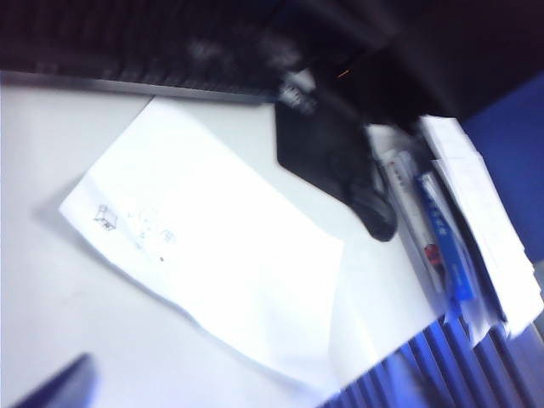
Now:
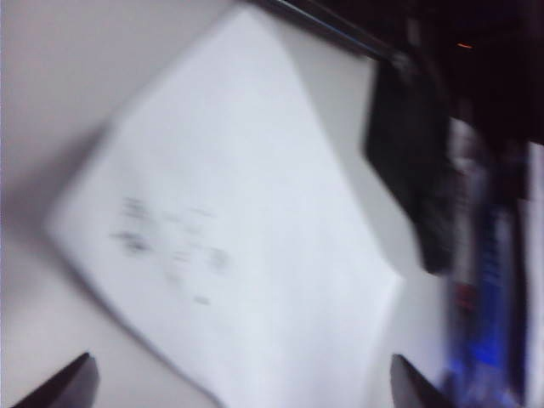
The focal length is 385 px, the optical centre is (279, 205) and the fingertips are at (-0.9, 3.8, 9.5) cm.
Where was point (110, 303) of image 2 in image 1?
[97, 251]
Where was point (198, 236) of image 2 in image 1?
[151, 223]
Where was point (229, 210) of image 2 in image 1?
[171, 208]
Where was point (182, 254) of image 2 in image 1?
[141, 233]
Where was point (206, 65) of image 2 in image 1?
[138, 133]
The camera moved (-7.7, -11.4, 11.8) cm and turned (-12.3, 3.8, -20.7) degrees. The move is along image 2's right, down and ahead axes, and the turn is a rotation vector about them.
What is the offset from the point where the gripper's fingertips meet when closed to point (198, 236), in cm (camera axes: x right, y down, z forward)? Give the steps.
Match in image 1: (151, 223)
Lens distortion: small
With the camera's turn undone = (151, 223) rotated by (12.3, -3.8, 20.7) degrees = (136, 87)
Disparity in y = 87 − 236 = -149 px
Pixels from centre = 87 − 205 = -118 px
Depth = (focal length × move down − pixels from centre × move ahead) ÷ disparity = (385 × (-11.4) − (-118) × 11.8) ÷ (-149) = (-4389 − (-1392.4)) ÷ (-149) = -2996.6 ÷ (-149) = 20.1 cm
Right of the camera = (x − centre x) × depth ÷ focal length = (198 − 279) × 20.1 ÷ 385 = -4.2 cm
Down from the camera = (y − centre y) × depth ÷ focal length = (236 − 205) × 20.1 ÷ 385 = 1.6 cm
From the fingertips = (right, down, depth) − fingertips = (-4.2, 1.6, 20.1) − (-0.9, 3.8, 9.5) = (-3.3, -2.2, 10.6) cm
Would closing now pinch that exact spot? no
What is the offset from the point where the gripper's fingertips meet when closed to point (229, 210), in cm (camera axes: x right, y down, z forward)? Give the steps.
Match in image 1: (171, 208)
Lens distortion: small
With the camera's turn undone = (171, 208) rotated by (12.3, -3.8, 20.7) degrees = (161, 79)
Disparity in y = 79 − 210 = -131 px
Pixels from centre = 79 − 205 = -126 px
Depth = (focal length × move down − pixels from centre × move ahead) ÷ disparity = (385 × (-11.4) − (-126) × 11.8) ÷ (-131) = (-4389 − (-1486.8)) ÷ (-131) = -2902.2 ÷ (-131) = 22.2 cm
Right of the camera = (x − centre x) × depth ÷ focal length = (229 − 279) × 22.2 ÷ 385 = -2.9 cm
Down from the camera = (y − centre y) × depth ÷ focal length = (210 − 205) × 22.2 ÷ 385 = 0.3 cm
From the fingertips = (right, down, depth) − fingertips = (-2.9, 0.3, 22.2) − (-0.9, 3.8, 9.5) = (-2.0, -3.5, 12.7) cm
Would closing now pinch that exact spot? no
